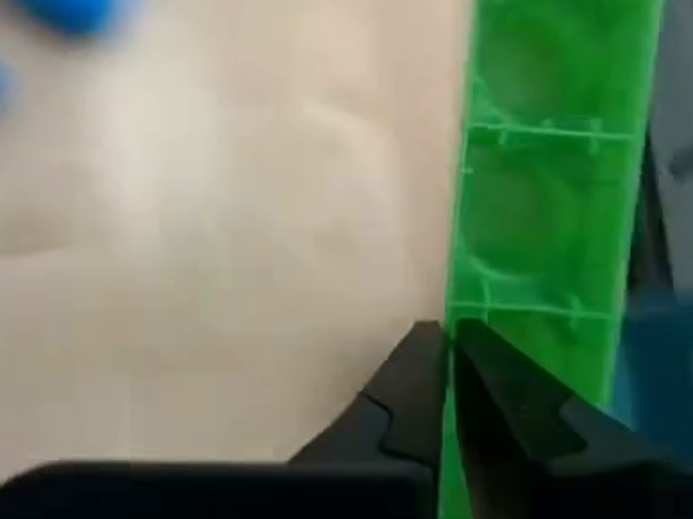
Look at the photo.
Question: What's the camera depth reading for the surface at <315, 54>?
Answer: Around 29.7 centimetres

Question: Farther one, the surface at <590, 168> or the surface at <375, 227>?
Answer: The surface at <375, 227>

Question: Depth to the surface at <384, 309>, please.
Answer: Around 30.5 centimetres

Question: Who's closer to the camera, the surface at <652, 380> or the surface at <486, 468>?
Answer: The surface at <486, 468>

